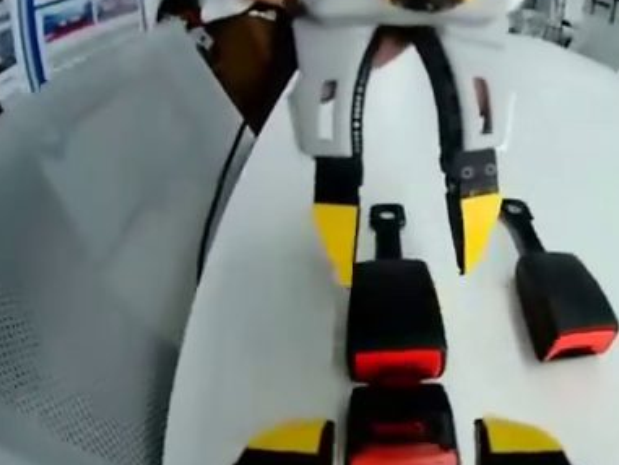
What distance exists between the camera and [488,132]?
13.6 cm

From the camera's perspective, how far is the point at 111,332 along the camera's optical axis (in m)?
0.188

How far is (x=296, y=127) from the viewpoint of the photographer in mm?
149

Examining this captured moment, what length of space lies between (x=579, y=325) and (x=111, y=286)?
281 millimetres

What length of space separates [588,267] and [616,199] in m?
0.137

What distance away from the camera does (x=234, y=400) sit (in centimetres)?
17.4

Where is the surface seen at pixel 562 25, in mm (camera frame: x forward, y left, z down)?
(3398, -3426, -3285)

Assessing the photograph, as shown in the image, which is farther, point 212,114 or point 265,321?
point 212,114

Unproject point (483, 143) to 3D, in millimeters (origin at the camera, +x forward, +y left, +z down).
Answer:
(138, -76, -42)

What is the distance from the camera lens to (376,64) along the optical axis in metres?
0.163

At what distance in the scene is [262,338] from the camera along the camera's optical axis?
20.3cm

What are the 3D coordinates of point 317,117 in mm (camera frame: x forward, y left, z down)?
(145, -2, -50)

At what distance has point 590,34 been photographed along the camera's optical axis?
107.7 cm

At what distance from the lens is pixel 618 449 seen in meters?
0.099

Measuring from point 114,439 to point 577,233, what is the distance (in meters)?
0.369

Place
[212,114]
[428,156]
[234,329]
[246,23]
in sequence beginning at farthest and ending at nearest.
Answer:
1. [246,23]
2. [212,114]
3. [428,156]
4. [234,329]

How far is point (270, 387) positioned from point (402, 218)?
15.9 cm

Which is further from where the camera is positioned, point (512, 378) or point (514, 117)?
point (514, 117)

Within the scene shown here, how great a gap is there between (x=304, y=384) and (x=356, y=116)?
0.455ft

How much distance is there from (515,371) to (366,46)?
182 mm

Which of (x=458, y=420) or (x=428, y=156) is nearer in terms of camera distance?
(x=458, y=420)

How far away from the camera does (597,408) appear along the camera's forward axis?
122 mm

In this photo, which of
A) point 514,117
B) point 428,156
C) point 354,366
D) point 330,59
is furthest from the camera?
point 514,117
